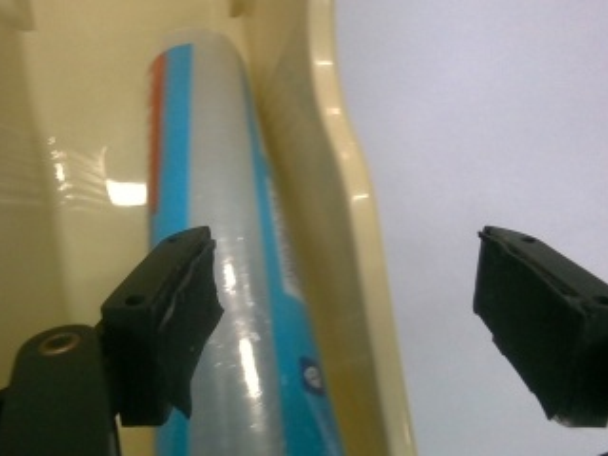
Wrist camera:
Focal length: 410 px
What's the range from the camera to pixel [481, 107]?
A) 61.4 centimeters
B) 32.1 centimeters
B
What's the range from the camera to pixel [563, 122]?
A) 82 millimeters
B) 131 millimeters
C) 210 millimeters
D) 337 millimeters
D
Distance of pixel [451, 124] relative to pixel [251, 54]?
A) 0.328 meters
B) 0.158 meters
B
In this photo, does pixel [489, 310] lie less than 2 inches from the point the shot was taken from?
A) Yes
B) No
B
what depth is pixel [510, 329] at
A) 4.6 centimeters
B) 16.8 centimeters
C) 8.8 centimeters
C
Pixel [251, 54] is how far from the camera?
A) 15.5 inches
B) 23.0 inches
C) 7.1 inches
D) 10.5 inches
D
